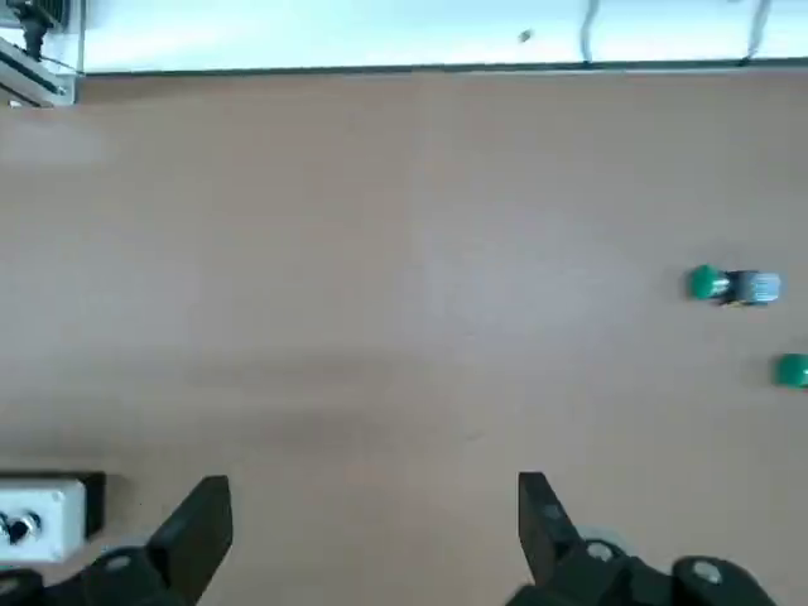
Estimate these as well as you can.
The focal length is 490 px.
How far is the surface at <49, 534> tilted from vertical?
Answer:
Roughly 87°
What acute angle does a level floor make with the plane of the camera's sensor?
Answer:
Roughly 2°
